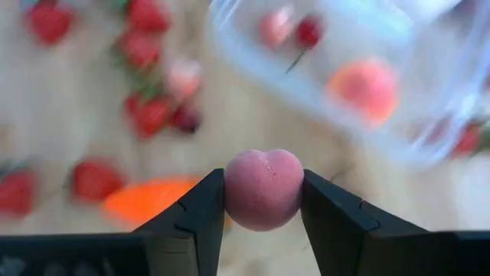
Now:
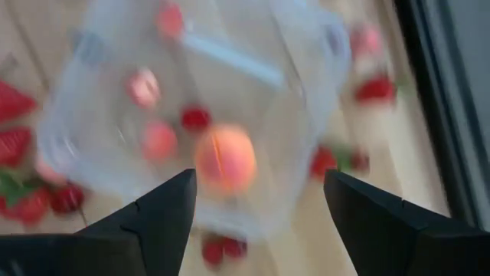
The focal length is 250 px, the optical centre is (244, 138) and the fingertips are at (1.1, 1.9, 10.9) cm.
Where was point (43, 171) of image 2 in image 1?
[172, 81]
